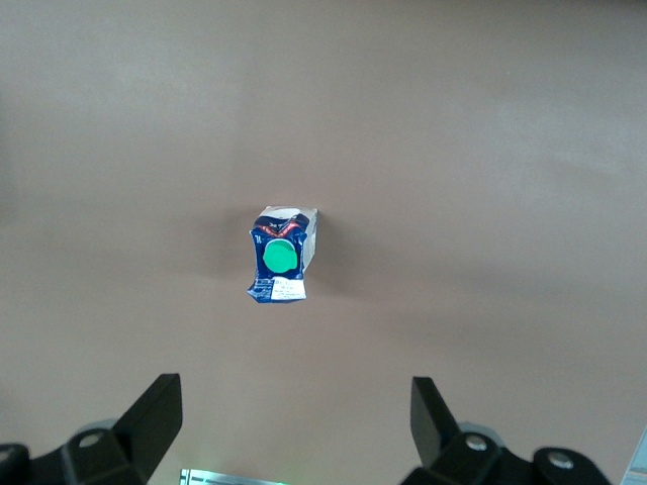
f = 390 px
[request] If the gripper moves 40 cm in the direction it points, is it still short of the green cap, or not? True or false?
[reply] false
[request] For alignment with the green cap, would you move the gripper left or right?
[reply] left
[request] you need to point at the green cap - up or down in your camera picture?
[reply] up
